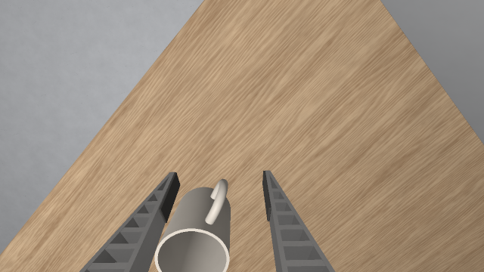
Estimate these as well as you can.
Compared with the jaws, is the mug on the left or the right? left
How far forward is the mug, measured from the fingertips along where the gripper points (metres)? 0.026 meters
Say the depth of the surface at <248, 239>. (in metres) 0.265 meters
How much lateral travel brings the tool tip in line with the surface at <423, 142> (metres)? 0.265 meters to the right
Check the distance from my fingertips to the surface at <31, 258>. (in metres) 0.351 meters
